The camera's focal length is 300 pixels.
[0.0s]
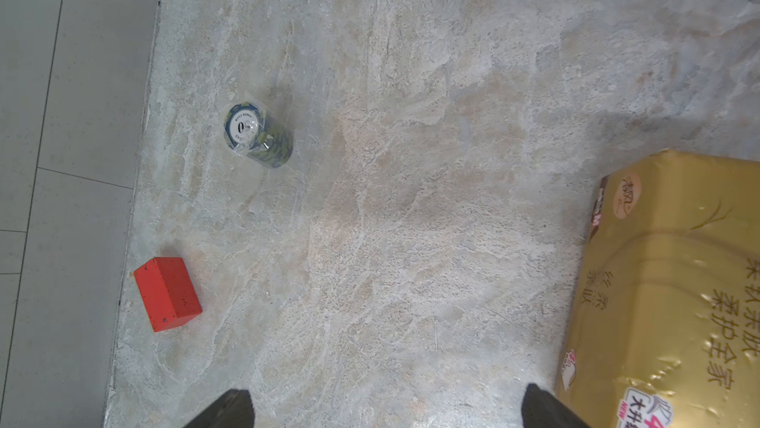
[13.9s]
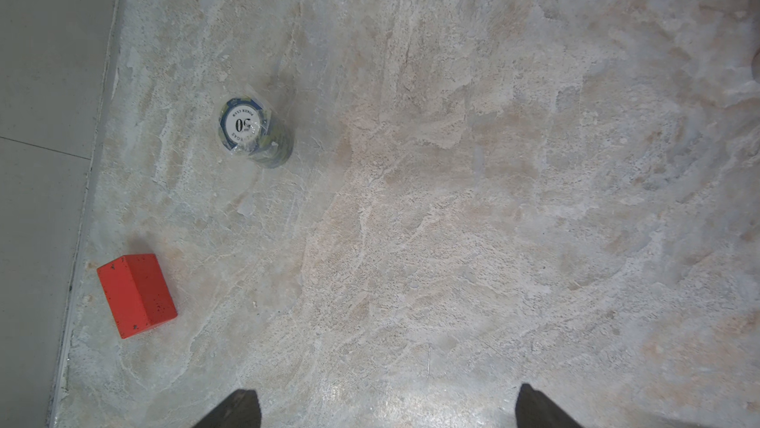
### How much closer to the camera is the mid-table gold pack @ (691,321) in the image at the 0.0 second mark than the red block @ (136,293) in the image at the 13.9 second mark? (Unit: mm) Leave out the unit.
89

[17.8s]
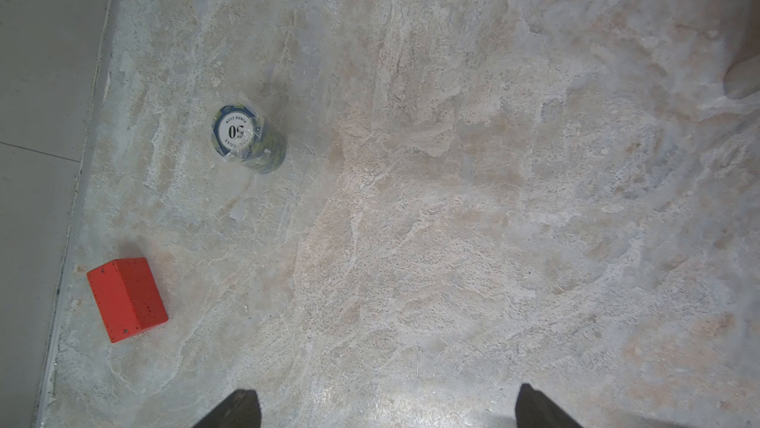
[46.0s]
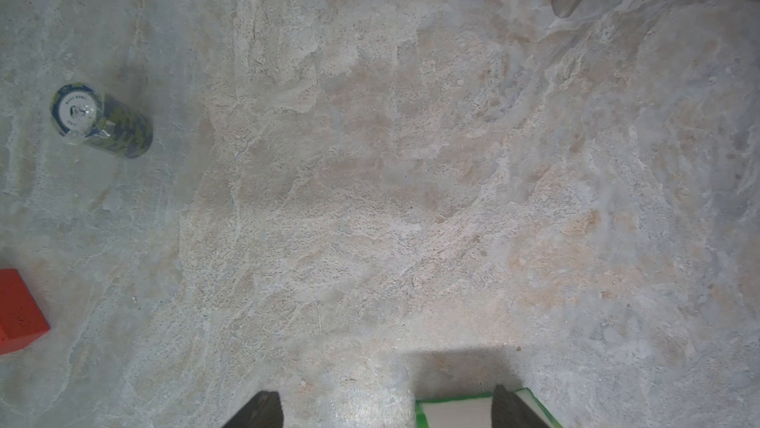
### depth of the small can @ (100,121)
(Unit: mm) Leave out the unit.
207

